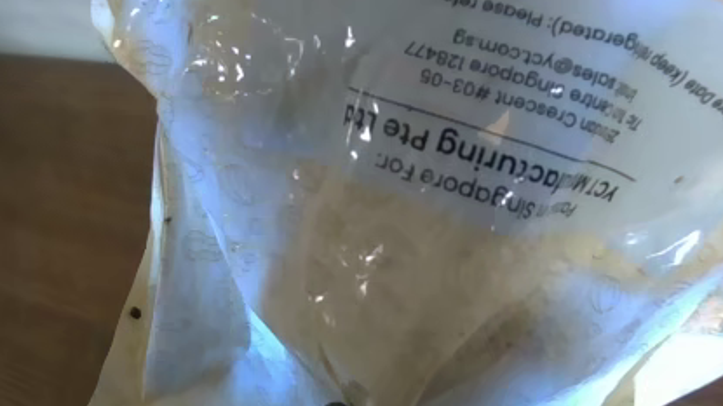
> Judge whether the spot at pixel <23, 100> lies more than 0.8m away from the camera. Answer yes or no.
no
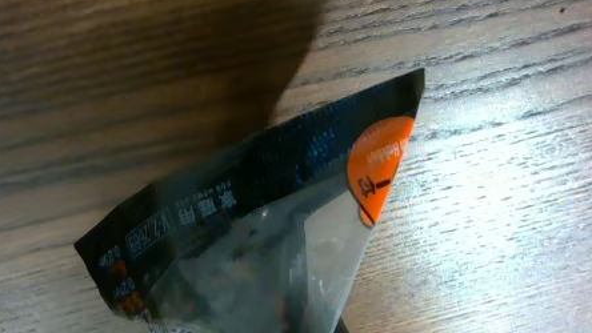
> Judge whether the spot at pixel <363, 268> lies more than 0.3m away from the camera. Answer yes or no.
no
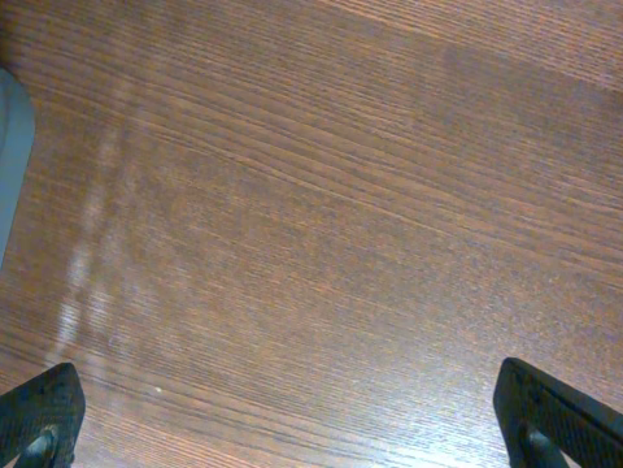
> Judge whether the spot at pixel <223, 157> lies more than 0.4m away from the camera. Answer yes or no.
no
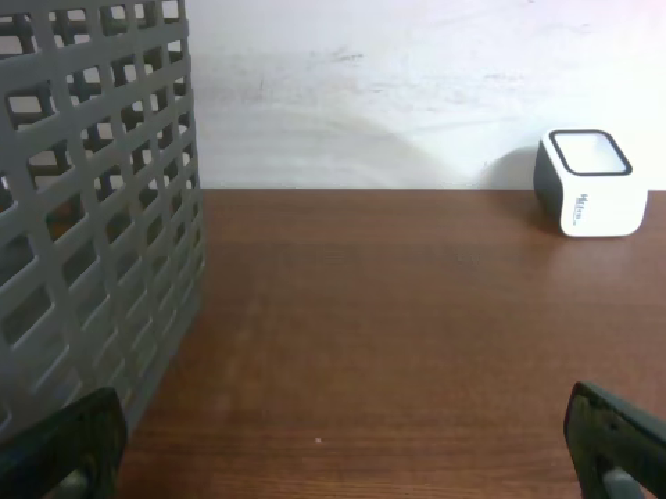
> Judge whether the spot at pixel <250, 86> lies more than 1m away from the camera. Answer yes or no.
no
